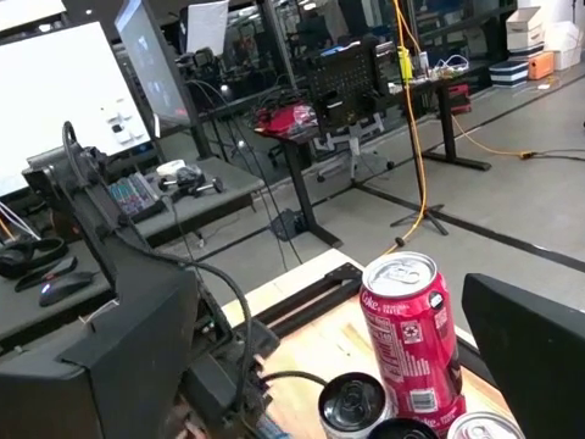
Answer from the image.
Who's closer to the camera, the spot at (x=407, y=329) or the spot at (x=237, y=33)?
spot at (x=407, y=329)
Which sits closer to the camera, the spot at (x=1, y=265) or the spot at (x=352, y=222), in this frame?
spot at (x=1, y=265)
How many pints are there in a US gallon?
There are eight pints in a US gallon.
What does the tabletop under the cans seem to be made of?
Light-coloured wood
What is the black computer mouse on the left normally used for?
It is used to move the pointer and click on things on a computer screen.
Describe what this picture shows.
A gripper's dark jaws frame a group of drink cans on a table, with a robot arm beside them and a workspace with desks, a screen and cables behind.
